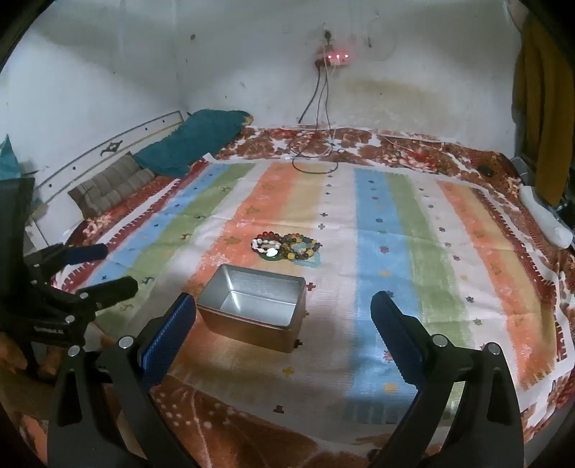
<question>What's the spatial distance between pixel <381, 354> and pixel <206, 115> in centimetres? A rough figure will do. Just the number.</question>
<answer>131</answer>
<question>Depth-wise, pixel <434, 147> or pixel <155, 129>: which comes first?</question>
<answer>pixel <434, 147></answer>
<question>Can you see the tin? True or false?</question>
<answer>True</answer>
